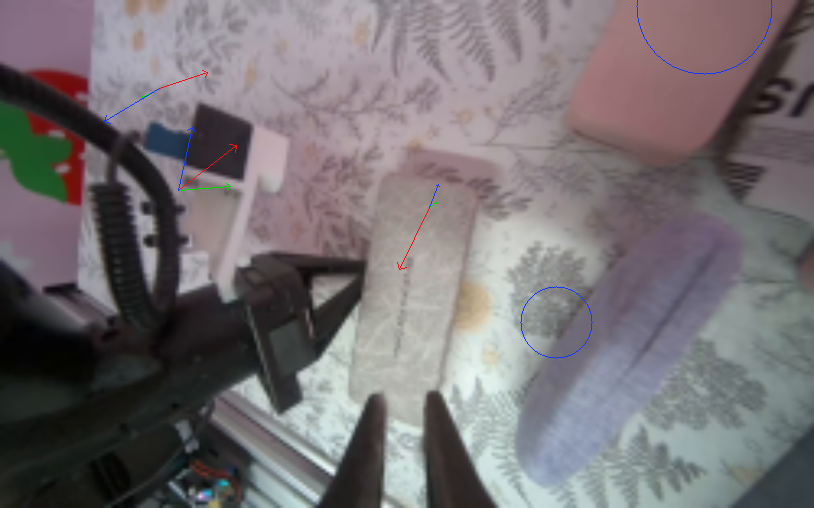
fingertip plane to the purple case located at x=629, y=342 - 5.8 cm
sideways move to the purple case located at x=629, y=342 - Right: 12.4 cm
